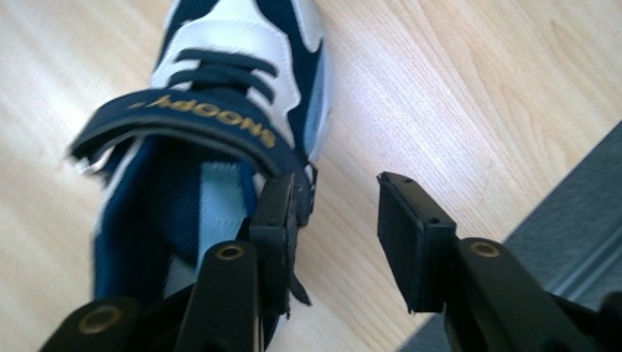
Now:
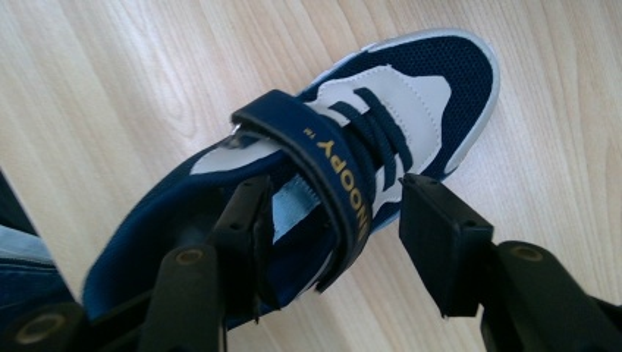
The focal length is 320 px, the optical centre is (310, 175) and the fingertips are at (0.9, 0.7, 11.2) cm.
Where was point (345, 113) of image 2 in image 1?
[184, 79]
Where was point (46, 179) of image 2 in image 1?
out of view
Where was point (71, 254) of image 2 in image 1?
out of view
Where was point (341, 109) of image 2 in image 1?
[178, 80]
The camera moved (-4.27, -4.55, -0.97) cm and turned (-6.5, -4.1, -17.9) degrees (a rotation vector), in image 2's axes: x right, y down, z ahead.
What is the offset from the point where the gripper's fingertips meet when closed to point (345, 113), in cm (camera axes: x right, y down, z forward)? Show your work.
Match in image 1: (184, 79)
Lens distortion: small
With the camera's turn undone = (184, 79) rotated by (6.5, 4.1, 17.9) degrees = (246, 9)
Parallax in y = 9 - 113 = -104 px
Pixels from centre = 9 - 175 = -166 px
Depth = (focal length * move down - pixels from centre * move ahead) / parallax = (320 * (-4.55) - (-166) * (-0.97)) / (-104) = (-1456 - 161.02) / (-104) = -1617.02 / (-104) = 15.5 cm
Right of the camera = (x - centre x) * depth / focal length = (345 - 310) * 15.5 / 320 = 1.7 cm
Down from the camera = (y - centre y) * depth / focal length = (113 - 175) * 15.5 / 320 = -3.0 cm
From the fingertips = (right, down, depth) - fingertips = (1.7, -3.0, 15.5) - (0.9, 0.7, 11.2) = (0.8, -3.7, 4.3) cm
Between the fingers? no
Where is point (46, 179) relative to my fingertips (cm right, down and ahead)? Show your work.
Match in image 1: out of view, so can't triangulate
Depth by eye: about 20.1 cm
Right of the camera: about -16.8 cm
Down from the camera: about 0.3 cm
From the fingertips = (right, down, depth) - fingertips = (-16.8, 0.3, 20.1) - (0.9, 0.7, 11.2) = (-17.7, -0.4, 8.9) cm
Between the fingers? no
